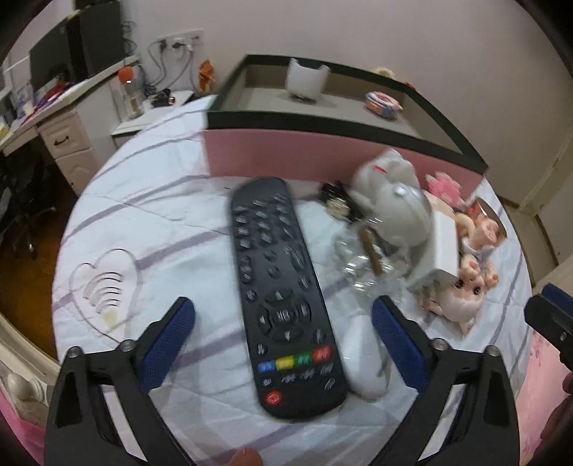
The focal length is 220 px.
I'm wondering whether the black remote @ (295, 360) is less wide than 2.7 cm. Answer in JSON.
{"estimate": false}
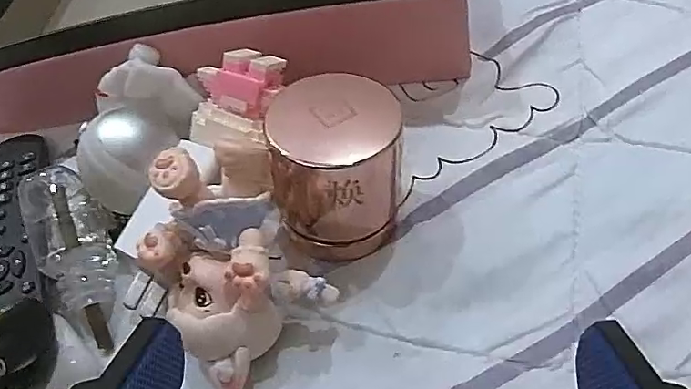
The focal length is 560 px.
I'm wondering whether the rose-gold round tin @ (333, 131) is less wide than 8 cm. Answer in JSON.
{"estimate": true}
